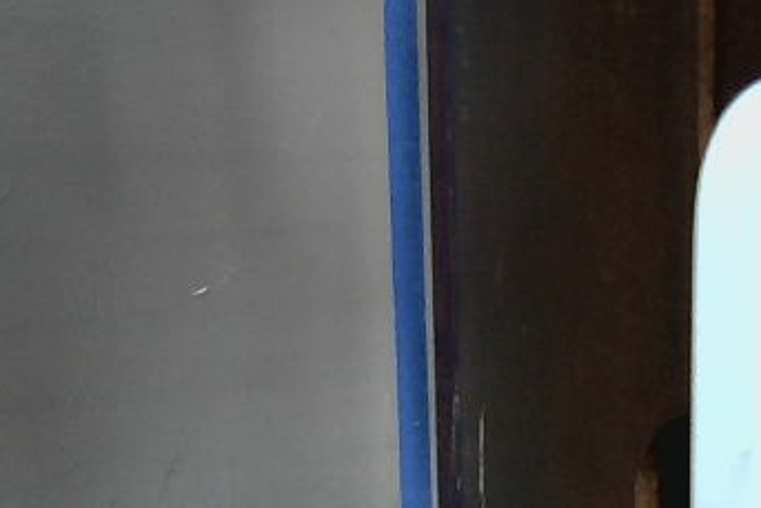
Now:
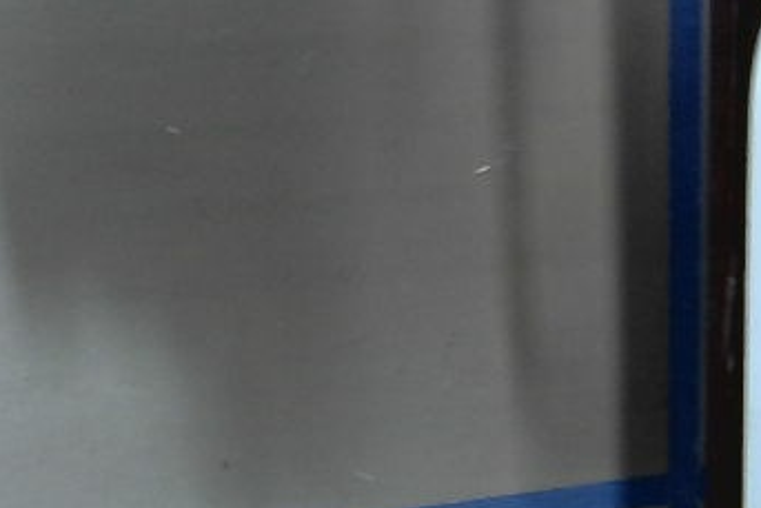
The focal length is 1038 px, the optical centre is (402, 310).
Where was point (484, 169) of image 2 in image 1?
[201, 291]
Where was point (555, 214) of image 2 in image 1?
[278, 335]
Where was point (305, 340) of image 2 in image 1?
[6, 473]
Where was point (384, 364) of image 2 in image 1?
[97, 496]
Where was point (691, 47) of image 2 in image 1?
[410, 171]
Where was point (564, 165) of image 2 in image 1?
[286, 286]
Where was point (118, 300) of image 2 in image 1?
out of view
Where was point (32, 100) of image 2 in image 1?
out of view
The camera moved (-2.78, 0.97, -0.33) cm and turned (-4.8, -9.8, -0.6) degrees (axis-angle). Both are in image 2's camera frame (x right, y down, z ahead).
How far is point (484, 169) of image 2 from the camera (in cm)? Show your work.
Match in image 1: (201, 291)
Lens distortion: small
Without the rotation = (201, 291) rotated by (4.8, 9.8, 0.6) degrees = (381, 203)
Parallax in x = 381 - 484 = -103 px
Pixels from centre = 381 - 402 = -21 px
Depth = (focal length × move right - pixels from centre × move ahead) / parallax = (1038 × (-2.78) - (-21) × (-0.33)) / (-103) = (-2885.64 - 6.93) / (-103) = -2892.57 / (-103) = 28.1 cm
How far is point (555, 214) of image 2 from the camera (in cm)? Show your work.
Match in image 1: (278, 335)
Lens distortion: small
Without the rotation = (278, 335) rotated by (4.8, 9.8, 0.6) degrees = (456, 247)
Parallax in x = 456 - 555 = -99 px
Pixels from centre = 456 - 402 = 54 px
Depth = (focal length × move right - pixels from centre × move ahead) / parallax = (1038 × (-2.78) - 54 × (-0.33)) / (-99) = (-2885.64 - (-17.82)) / (-99) = -2867.82 / (-99) = 29.0 cm
